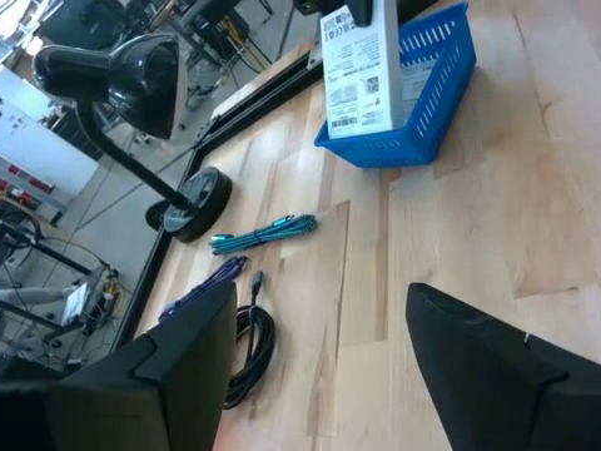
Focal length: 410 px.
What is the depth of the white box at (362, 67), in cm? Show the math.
Actual size ≈ 9.0 cm
Edge pixels: (359, 26), (367, 134)
Apparent size = √((367 - 359)² + (134 - 26)²) = 108 px
Distance from the camera = focal length · actual size / apparent size = 410 · 9.0 / 108 = 34.2 cm
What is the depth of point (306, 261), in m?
0.40
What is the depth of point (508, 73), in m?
0.35
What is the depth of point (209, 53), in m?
4.37
